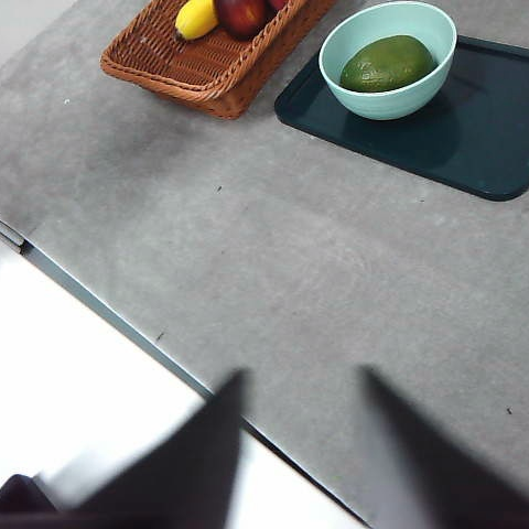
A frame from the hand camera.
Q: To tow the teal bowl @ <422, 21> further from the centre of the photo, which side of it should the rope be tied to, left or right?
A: Right.
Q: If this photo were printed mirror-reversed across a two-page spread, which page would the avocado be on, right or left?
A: Left.
